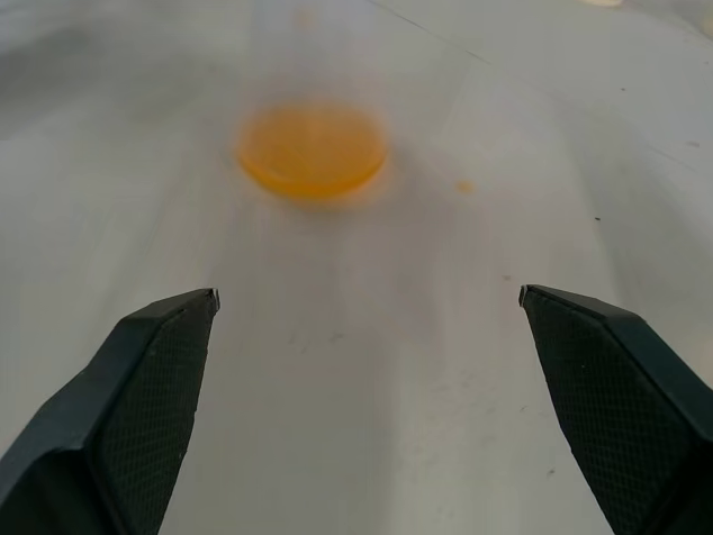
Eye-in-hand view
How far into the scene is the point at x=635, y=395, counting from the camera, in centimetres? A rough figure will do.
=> 7
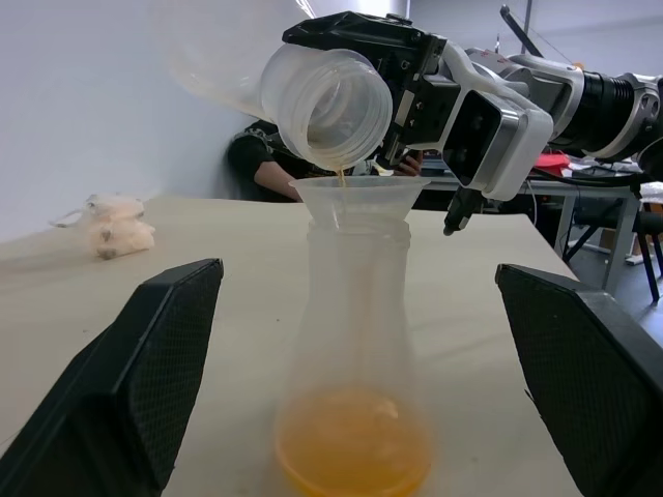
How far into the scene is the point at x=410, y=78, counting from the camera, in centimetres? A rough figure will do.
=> 20
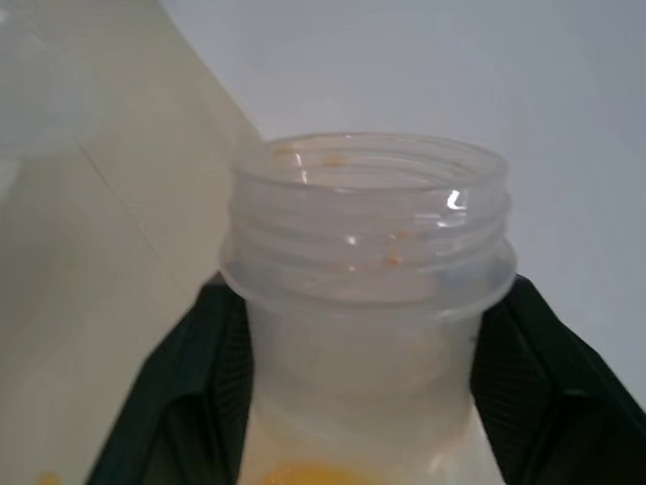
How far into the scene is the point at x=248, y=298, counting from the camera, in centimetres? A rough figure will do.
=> 7
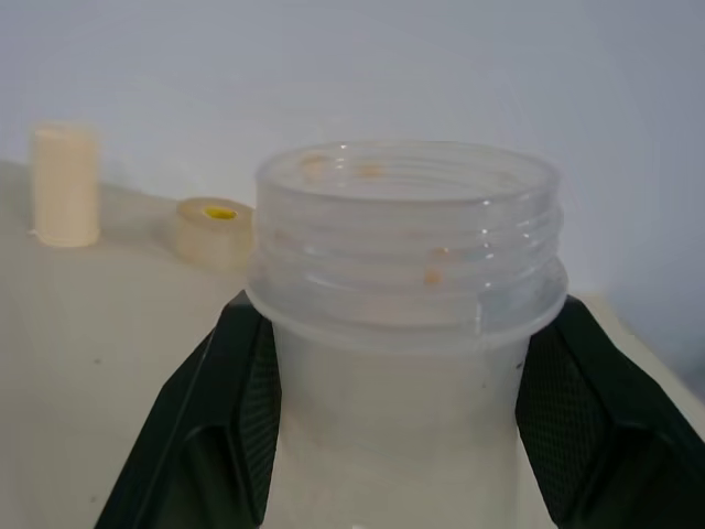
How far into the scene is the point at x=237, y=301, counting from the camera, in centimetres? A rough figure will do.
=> 8
